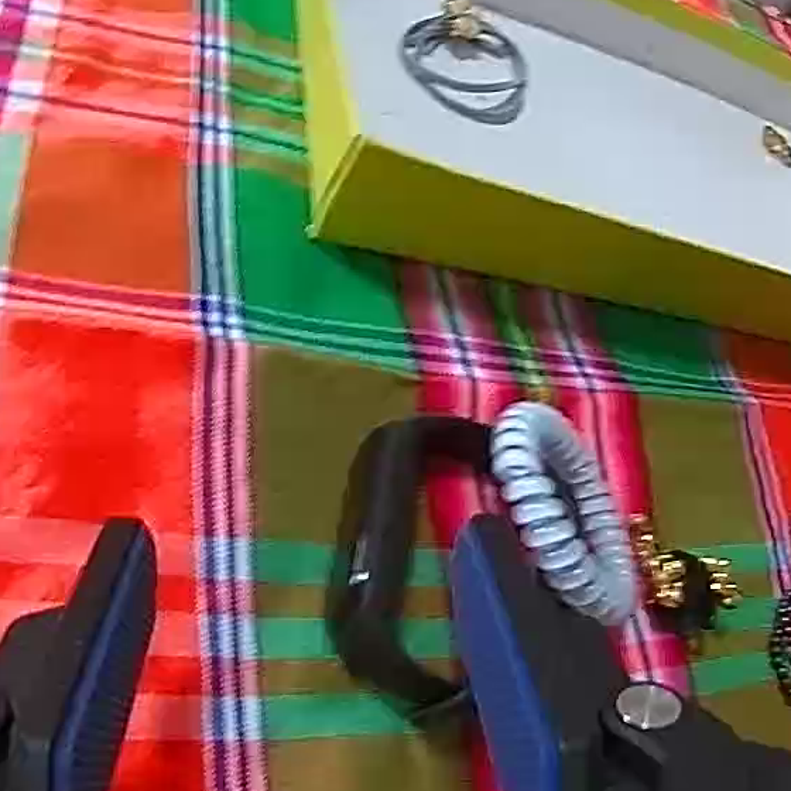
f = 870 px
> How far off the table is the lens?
The camera is at 15.0 cm.
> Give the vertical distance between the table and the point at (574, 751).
Its height is 8.2 cm.
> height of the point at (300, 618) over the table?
It's 0.0 cm up.
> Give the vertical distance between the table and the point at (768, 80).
It's 1.8 cm up.
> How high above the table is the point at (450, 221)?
It's 1.6 cm up.
